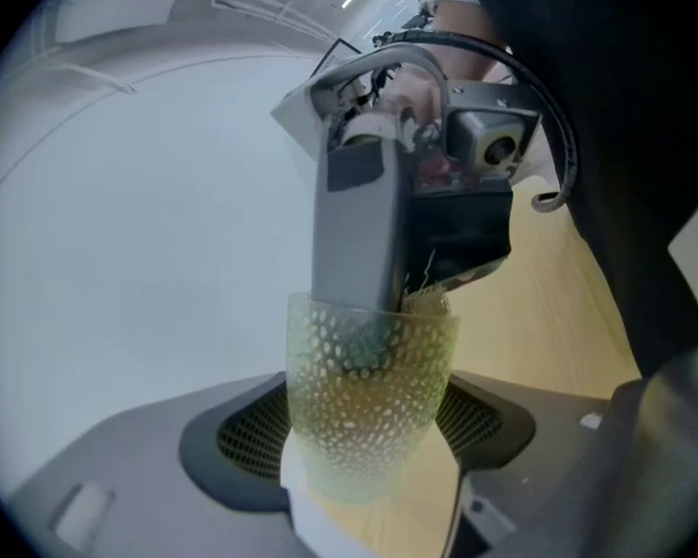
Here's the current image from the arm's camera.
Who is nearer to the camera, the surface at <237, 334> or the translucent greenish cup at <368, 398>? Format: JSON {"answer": "translucent greenish cup at <368, 398>"}
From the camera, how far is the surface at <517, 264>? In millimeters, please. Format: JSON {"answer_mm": 209}
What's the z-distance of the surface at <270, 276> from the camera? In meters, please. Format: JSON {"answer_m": 0.531}
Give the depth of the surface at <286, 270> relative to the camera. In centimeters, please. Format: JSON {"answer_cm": 56.8}
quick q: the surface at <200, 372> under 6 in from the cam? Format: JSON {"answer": false}
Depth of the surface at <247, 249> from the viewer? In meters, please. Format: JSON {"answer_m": 0.512}
